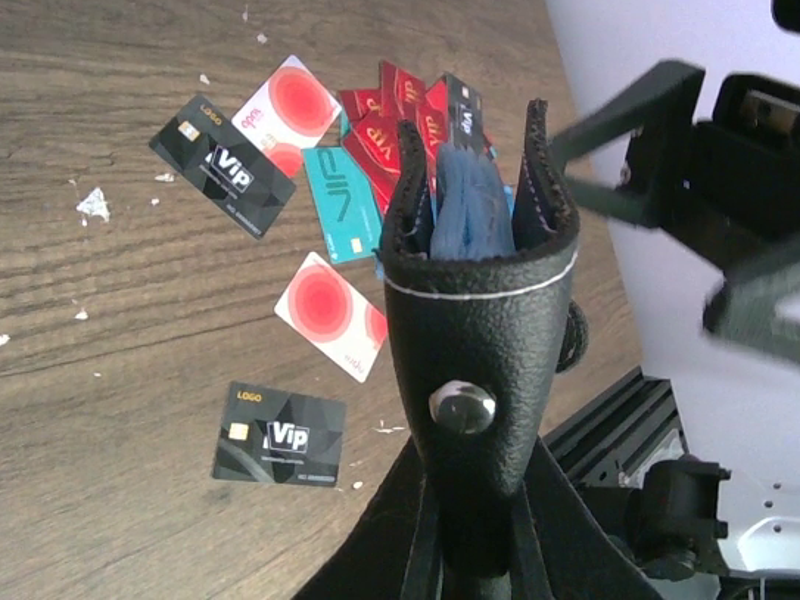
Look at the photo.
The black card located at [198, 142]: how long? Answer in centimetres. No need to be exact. It's 8 centimetres long.
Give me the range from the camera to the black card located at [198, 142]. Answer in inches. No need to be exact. Estimated at 14 inches.
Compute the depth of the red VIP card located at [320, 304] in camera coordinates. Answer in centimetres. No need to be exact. I'd say 40 centimetres.
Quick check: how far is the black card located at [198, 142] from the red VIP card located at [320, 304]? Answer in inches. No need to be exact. Straight line: 5 inches.
